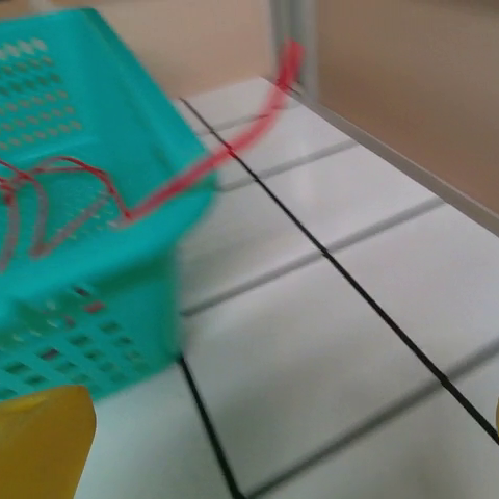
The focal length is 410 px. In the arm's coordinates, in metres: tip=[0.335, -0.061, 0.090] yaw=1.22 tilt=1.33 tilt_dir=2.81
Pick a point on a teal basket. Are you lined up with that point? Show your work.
Teal basket: pixel (47, 85)
Spot straight below the gripper: below the picture
Offset right in the picture ≈ -0.210 m
Offset up in the picture ≈ 0.317 m
Picture right, in the arm's axes = (cos(yaw), sin(yaw)) = (cos(1.22), sin(1.22)) = (0.344, 0.939)
Picture up, in the arm's axes = (-sin(yaw), cos(yaw)) = (-0.939, 0.344)
Move = offset right × picture right + offset up × picture up = -0.210 × (0.344, 0.939) + 0.317 × (-0.939, 0.344) = (-0.370, -0.088) m
New position = tip + move = (0.335, -0.061) + (-0.370, -0.088) = (-0.035, -0.149) m
Distance to move = √((-0.370)² + (-0.088)²) = 0.380 m
Lined up (within 0.02 m)? 0.380 ≥ 0.02, so no
